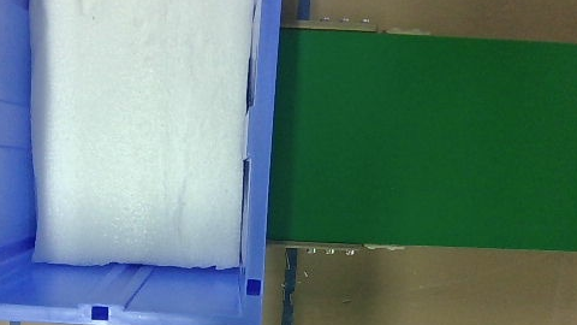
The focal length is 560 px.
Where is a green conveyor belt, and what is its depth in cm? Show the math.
Position in the image: (412, 140)
Edge pixels: (439, 245), (449, 39)
Size in the image = √((449 − 439)² + (245 − 39)²) = 206 px
Actual size ≈ 14.5 cm
Depth = focal length × actual size / size in the image = 560 × 14.5 / 206 = 39.4 cm
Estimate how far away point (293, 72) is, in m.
0.392
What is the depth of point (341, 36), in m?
0.389
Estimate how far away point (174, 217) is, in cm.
44.5
